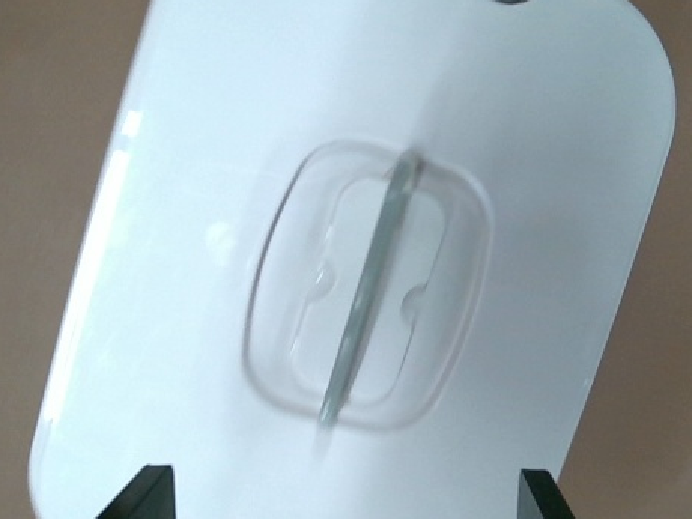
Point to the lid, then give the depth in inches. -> 199,194, 9.9 inches
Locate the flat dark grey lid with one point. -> I don't see any flat dark grey lid in this image.
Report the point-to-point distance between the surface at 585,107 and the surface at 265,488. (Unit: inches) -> About 9.0 inches.
